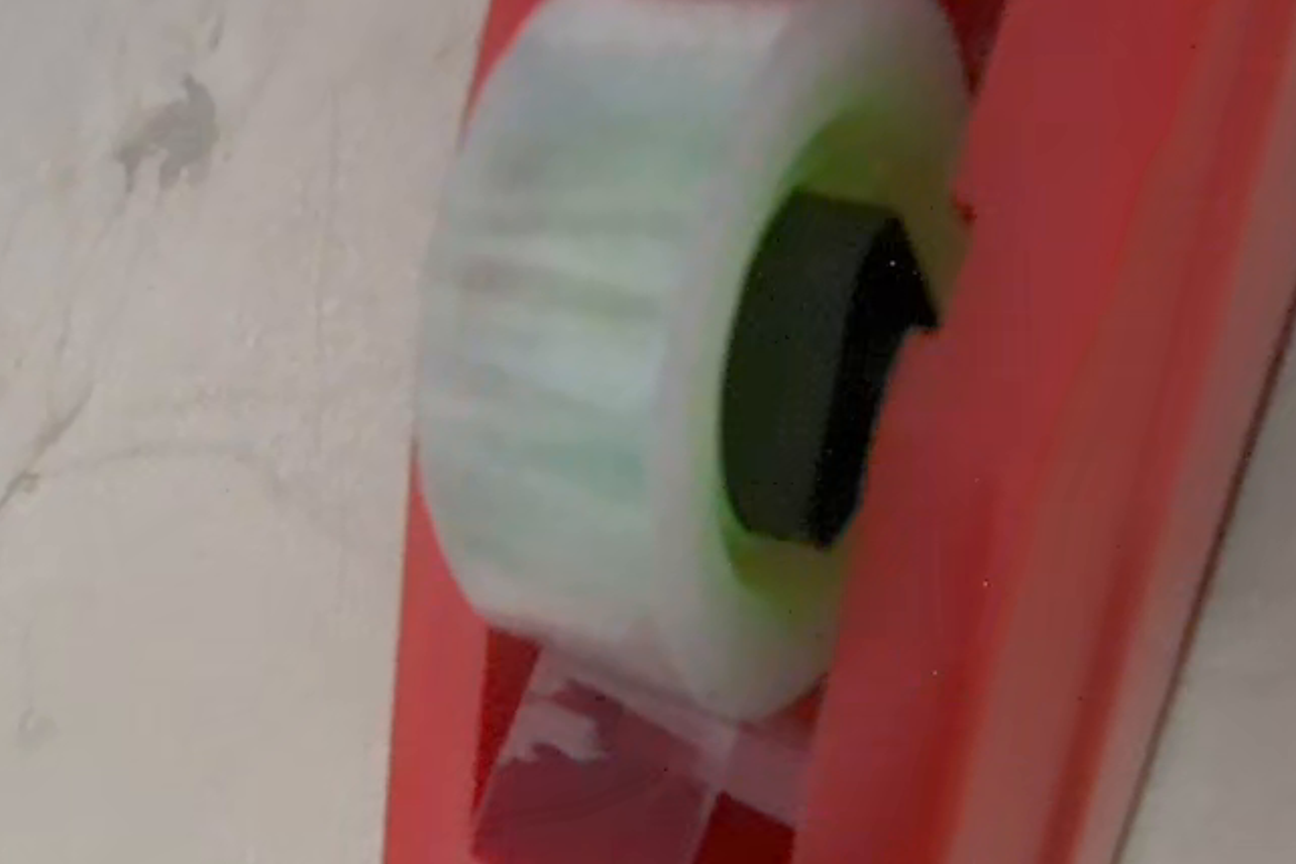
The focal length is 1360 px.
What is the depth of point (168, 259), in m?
0.22
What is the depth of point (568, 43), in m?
0.09
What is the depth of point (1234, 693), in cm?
14.0
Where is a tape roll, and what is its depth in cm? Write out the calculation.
Position in the image: (723, 108)
Endpoints: (438, 220), (883, 364)
Apparent span = √((883 − 438)² + (364 − 220)²) = 468 px
Actual span ≈ 3.2 cm
Distance = focal length × actual span ÷ apparent span = 1360 × 3.2 ÷ 468 = 9.3 cm
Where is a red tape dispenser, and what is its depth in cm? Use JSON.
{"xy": [925, 259], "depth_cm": 9.2}
